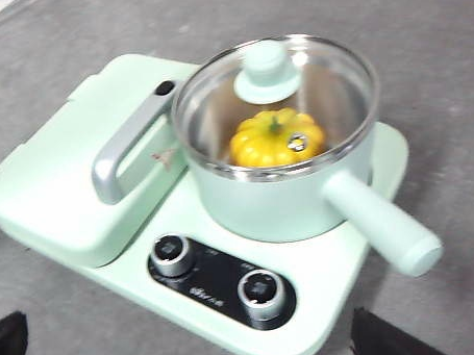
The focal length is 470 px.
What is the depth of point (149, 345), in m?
0.422
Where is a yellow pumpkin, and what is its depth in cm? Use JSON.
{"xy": [281, 136], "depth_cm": 39.3}
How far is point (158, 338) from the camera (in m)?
0.424
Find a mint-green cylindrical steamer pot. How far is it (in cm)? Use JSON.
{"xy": [298, 201], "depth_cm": 34.5}
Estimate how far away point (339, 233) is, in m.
0.380
